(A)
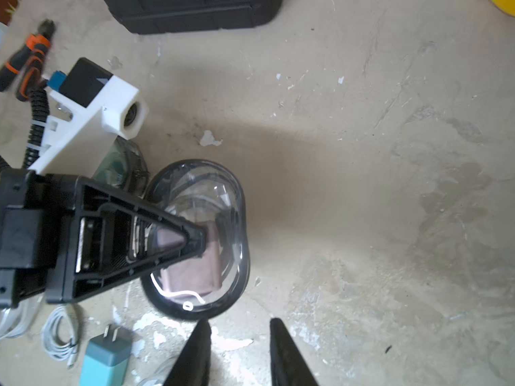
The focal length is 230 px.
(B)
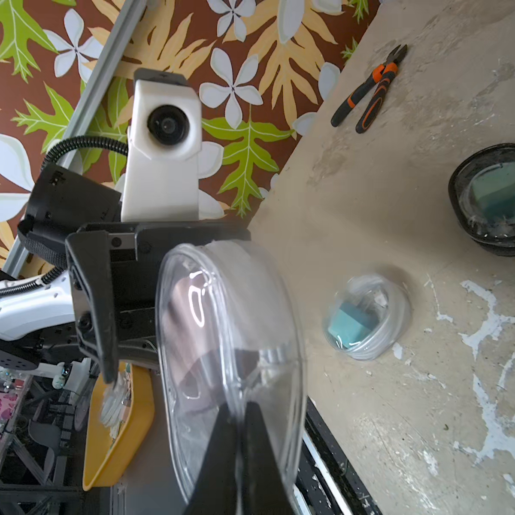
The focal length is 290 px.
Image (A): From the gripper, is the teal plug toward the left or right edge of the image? left
